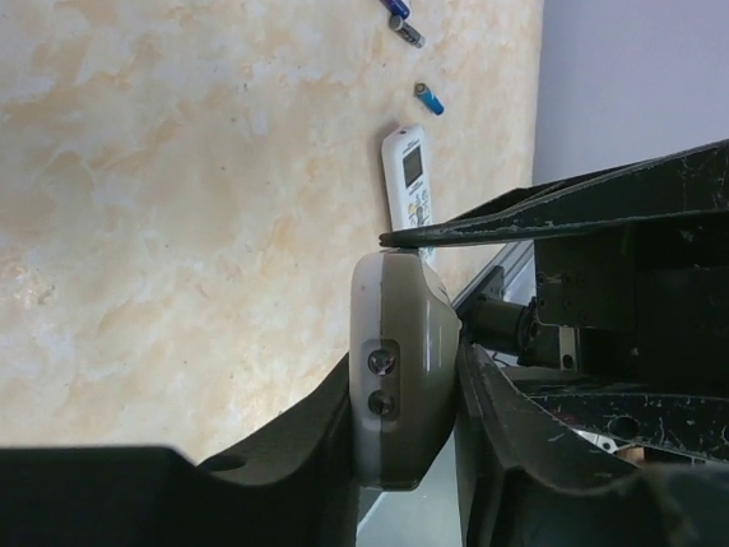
Operator: distance point (233, 194) and point (184, 102)
[centimeters] No need to be exact. Tell me briefly.
Robot: The 3D distance between point (233, 194) and point (184, 102) comes to 6 cm.
Operator: Point (184, 102) or point (673, 417): which one is nearer the camera? Tell me briefly.
Robot: Between point (184, 102) and point (673, 417), the one more in the foreground is point (673, 417).
Operator: How far is point (302, 297) from me, looking through this camera in centimeters? No need to be exact. Tell me briefly.
Robot: Looking through the camera, point (302, 297) is about 38 cm away.
Operator: what is distance of point (334, 51) to the camera
[centimeters] No need to be exact. Tell me briefly.
Robot: Seen from the camera, point (334, 51) lies at a depth of 36 cm.
